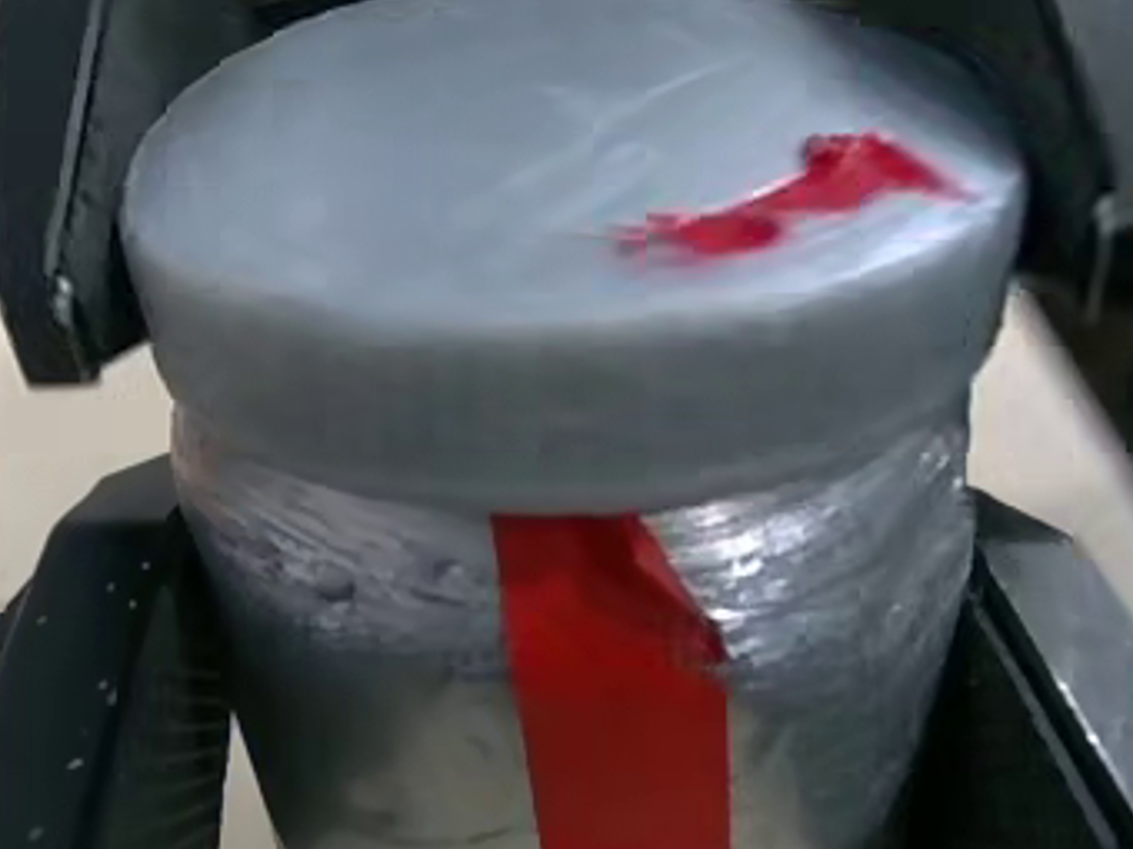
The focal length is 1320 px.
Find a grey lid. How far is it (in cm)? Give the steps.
Pixel: (401, 291)
Endpoints: (128, 244), (1014, 244)
Apparent size = 1014 - 128 = 886 px
Real size: about 4.3 cm
Depth = focal length * real size / apparent size = 1320 * 4.3 / 886 = 6.4 cm
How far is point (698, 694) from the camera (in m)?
0.06
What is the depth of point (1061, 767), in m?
0.06
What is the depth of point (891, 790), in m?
0.07
